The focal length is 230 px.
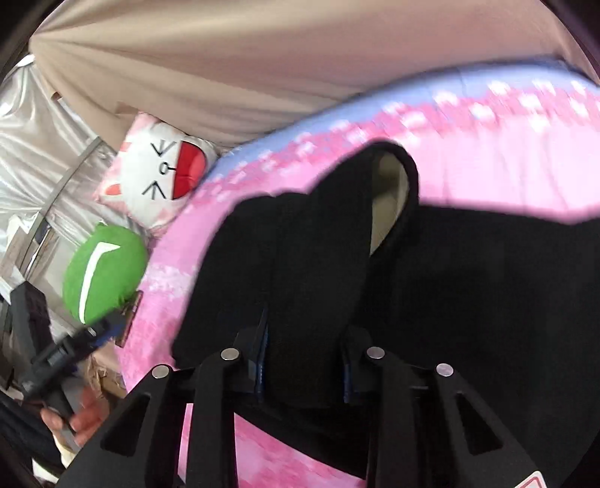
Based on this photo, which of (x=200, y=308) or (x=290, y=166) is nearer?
(x=200, y=308)

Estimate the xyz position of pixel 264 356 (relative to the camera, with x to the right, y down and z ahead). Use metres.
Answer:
(-0.014, 0.039, 0.081)

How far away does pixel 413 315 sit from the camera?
13.1 centimetres

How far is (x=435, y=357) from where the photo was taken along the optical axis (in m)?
0.11

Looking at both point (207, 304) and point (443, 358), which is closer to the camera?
point (443, 358)

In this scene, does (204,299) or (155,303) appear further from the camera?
(155,303)

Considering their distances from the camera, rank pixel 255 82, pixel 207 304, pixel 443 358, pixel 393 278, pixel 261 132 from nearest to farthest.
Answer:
1. pixel 443 358
2. pixel 393 278
3. pixel 207 304
4. pixel 255 82
5. pixel 261 132

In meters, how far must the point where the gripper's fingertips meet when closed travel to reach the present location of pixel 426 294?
0.08

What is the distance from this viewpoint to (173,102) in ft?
1.53

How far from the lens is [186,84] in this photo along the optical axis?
0.40 metres

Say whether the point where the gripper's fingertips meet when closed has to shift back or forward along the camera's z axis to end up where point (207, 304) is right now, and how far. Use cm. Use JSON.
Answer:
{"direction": "forward", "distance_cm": 8.1}

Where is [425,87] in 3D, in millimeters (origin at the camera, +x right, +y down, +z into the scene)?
(214, -285, 281)

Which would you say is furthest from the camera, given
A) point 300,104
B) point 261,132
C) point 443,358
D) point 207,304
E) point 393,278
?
point 261,132

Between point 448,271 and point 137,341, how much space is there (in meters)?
0.52

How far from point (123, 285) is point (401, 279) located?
2.276 ft

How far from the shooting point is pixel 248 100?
1.446 ft

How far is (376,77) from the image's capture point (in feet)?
1.03

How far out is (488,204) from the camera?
142 mm

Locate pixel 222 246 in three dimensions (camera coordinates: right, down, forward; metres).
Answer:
(-0.085, -0.007, 0.241)

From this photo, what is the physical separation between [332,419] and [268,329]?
0.07 meters

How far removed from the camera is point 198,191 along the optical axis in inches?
26.64

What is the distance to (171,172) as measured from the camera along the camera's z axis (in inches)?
24.03

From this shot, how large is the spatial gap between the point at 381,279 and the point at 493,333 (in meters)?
0.09

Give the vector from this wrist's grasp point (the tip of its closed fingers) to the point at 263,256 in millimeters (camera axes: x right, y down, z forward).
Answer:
(-36, -33, 83)

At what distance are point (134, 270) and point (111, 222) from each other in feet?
0.90

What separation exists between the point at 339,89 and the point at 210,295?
1.407ft

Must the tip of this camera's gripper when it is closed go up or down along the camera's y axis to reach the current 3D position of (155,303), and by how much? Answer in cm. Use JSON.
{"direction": "down", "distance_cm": 6.8}
